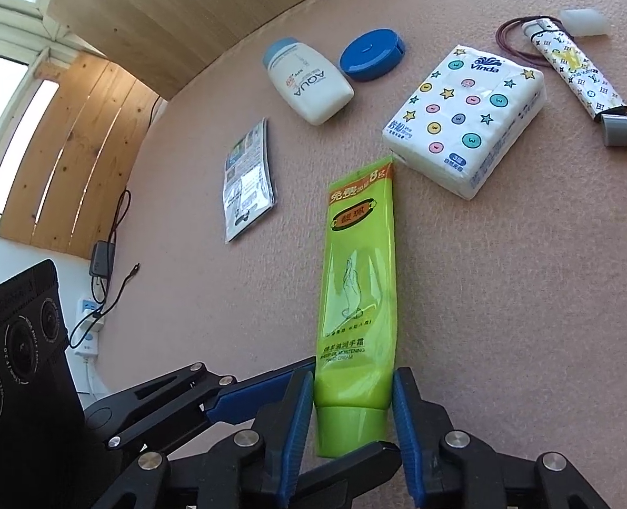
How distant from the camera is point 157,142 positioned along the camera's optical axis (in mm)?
541

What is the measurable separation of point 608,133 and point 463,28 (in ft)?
0.434

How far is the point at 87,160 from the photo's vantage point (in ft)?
1.818

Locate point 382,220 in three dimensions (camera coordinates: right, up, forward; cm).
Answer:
(3.3, 1.6, 15.1)

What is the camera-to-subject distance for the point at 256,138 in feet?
0.875

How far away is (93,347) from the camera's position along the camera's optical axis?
0.509 metres

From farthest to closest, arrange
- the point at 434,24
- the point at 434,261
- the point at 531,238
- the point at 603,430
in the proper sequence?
the point at 434,24, the point at 434,261, the point at 531,238, the point at 603,430

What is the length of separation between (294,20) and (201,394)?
0.413 metres

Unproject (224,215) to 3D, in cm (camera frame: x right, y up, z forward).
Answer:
(-8.0, 3.6, 28.1)

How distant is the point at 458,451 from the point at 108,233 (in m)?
0.713

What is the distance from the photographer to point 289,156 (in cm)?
23.9

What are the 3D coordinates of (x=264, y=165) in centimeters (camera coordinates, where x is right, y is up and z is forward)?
(-3.9, 6.9, 24.3)

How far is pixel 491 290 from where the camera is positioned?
0.122 metres

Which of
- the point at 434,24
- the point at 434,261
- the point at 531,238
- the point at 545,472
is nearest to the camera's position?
the point at 545,472

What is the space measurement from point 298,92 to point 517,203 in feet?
0.546

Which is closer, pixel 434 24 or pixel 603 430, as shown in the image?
pixel 603 430

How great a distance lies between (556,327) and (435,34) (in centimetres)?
20.6

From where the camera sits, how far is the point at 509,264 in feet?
0.393

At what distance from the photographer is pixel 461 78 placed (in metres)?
0.127

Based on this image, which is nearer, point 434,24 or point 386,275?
point 386,275

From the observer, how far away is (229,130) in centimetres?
33.0

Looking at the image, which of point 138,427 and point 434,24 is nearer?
point 138,427

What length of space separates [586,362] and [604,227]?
0.057 metres
